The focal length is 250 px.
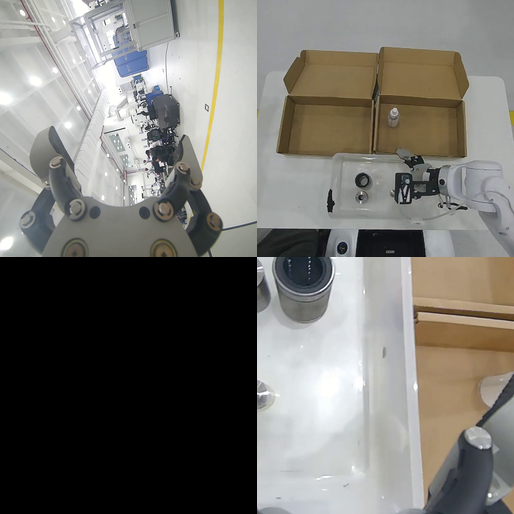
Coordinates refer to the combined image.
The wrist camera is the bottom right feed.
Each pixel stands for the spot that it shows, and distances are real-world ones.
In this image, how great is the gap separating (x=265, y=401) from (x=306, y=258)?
13.3 cm

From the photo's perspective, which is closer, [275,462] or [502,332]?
[275,462]

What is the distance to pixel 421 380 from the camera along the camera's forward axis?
0.946 ft

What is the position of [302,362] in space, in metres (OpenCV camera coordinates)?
(-0.089, -0.024, 0.253)

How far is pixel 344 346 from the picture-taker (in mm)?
268

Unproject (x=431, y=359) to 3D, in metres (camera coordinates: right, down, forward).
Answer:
(0.052, -0.030, 0.294)

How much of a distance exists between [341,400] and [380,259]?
0.151m

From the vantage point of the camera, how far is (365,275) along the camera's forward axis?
27.9 centimetres

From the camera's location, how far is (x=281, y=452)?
241 millimetres

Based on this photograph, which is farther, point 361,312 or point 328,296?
point 361,312

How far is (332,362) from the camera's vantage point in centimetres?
26.2

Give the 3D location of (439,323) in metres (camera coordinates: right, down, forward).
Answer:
(0.049, -0.057, 0.230)

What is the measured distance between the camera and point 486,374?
31.6cm

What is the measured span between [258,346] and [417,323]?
0.535 ft

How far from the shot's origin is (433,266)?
0.307 m

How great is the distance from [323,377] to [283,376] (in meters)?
0.041

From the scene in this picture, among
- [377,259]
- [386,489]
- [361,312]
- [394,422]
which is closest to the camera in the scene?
[394,422]

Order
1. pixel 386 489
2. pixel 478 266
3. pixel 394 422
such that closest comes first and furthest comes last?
pixel 394 422 → pixel 386 489 → pixel 478 266

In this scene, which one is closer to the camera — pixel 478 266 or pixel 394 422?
pixel 394 422

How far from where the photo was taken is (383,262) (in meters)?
0.232

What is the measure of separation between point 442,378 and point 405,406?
12.6 centimetres

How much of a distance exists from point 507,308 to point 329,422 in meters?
0.215

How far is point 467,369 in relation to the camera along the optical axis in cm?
30.8
